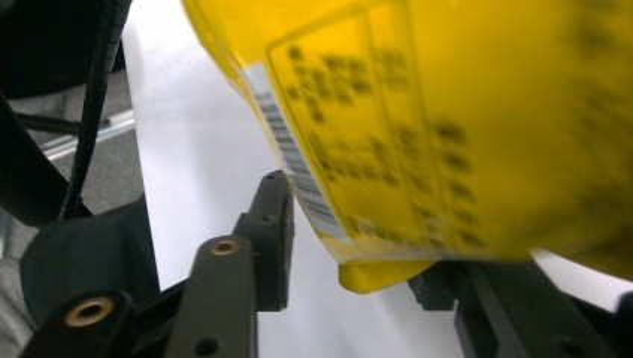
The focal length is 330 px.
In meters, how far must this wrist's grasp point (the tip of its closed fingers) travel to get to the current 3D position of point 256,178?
0.084

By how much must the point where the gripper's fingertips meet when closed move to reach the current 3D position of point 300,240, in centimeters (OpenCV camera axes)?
(-1.6, 2.4, 5.0)

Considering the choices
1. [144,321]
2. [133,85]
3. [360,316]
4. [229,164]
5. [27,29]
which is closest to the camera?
[144,321]

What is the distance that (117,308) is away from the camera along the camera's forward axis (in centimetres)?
5.8

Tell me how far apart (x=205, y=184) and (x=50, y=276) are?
102mm

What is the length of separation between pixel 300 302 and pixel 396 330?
0.043m

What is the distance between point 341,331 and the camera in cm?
13.9

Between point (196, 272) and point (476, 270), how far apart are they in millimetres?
56

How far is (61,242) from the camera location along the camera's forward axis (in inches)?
7.71

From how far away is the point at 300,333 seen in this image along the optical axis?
5.56 inches

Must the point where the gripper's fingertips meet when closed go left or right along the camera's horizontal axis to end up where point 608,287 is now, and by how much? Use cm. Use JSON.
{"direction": "right", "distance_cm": 11.1}

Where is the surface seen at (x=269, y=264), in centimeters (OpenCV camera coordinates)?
(-1.1, 2.0, 7.7)

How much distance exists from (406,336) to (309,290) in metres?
0.046

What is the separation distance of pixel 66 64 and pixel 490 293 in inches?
53.56

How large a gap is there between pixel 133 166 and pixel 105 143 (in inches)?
6.59

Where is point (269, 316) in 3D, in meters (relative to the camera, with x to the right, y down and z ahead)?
(-0.021, 0.063, 0.146)

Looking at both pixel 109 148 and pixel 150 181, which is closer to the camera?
pixel 150 181

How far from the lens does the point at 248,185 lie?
0.599 feet

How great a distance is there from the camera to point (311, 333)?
14.1 cm

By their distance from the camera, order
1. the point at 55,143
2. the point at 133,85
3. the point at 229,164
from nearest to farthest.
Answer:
the point at 229,164 → the point at 133,85 → the point at 55,143

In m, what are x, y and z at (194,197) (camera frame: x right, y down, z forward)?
(-0.069, 0.011, 0.184)

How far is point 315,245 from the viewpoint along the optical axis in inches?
6.30

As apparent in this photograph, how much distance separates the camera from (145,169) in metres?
0.199

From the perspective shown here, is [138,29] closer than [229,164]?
No

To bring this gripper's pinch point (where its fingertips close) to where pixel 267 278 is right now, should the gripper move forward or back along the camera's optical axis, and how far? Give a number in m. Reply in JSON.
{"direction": "back", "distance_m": 0.035}

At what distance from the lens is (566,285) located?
13.6 centimetres

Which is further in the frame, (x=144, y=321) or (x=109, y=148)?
(x=109, y=148)
